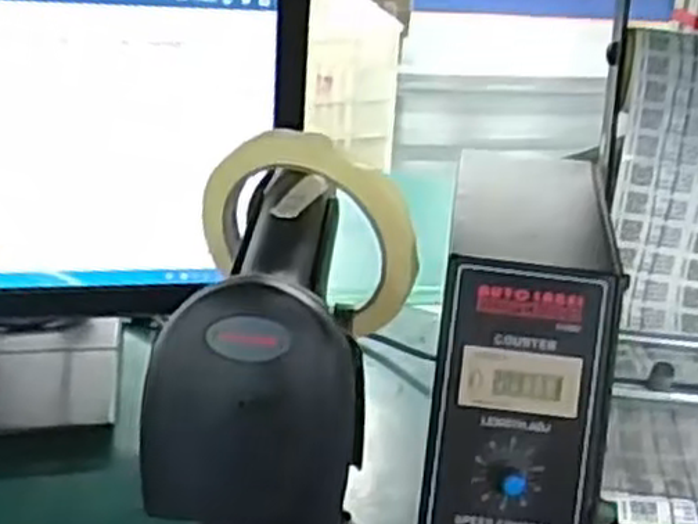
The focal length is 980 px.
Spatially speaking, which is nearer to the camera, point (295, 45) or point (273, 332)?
point (273, 332)

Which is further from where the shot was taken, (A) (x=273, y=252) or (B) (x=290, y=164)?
(B) (x=290, y=164)

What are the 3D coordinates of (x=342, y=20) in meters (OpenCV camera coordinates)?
(-0.009, -0.354, 1.447)

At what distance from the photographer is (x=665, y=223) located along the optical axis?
18.71 inches

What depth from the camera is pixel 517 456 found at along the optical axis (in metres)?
0.394

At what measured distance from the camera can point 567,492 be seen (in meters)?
0.393

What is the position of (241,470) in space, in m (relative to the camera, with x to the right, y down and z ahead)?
(-0.034, 0.067, 0.316)

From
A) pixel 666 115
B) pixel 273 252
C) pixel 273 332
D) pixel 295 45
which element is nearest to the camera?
pixel 273 332

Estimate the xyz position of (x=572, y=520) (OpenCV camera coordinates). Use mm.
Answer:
(91, 105, 393)

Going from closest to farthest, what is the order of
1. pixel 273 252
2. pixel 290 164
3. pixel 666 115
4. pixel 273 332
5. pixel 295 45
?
pixel 273 332
pixel 273 252
pixel 290 164
pixel 666 115
pixel 295 45

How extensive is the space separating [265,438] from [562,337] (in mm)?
140

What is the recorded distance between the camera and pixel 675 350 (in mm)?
464

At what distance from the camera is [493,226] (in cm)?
49.2

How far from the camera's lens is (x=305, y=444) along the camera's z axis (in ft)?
1.042

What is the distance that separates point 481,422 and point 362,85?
1130 millimetres

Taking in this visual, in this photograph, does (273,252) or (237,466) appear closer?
(237,466)

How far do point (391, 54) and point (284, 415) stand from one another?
122.5 cm

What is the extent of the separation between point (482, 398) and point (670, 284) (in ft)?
0.483

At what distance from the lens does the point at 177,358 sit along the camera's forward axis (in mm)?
311

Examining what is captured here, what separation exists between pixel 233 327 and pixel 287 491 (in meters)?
0.057

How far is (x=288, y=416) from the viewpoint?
0.314m

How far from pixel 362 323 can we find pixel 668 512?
0.151 metres

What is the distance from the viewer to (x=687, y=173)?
18.61 inches
